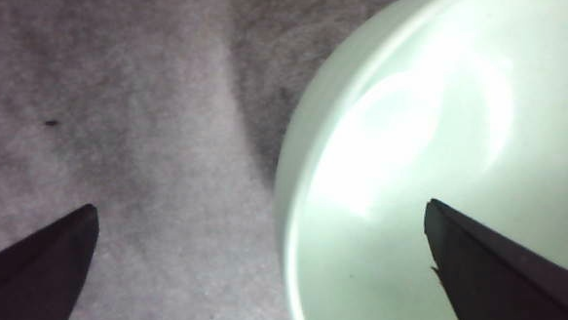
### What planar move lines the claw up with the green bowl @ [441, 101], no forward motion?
The sideways and vertical offset from the gripper's axis to the green bowl is 2.6 inches right and 0.6 inches up.

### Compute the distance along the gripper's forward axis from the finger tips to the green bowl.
The fingertips would come level with the green bowl after a forward move of 2.0 inches.

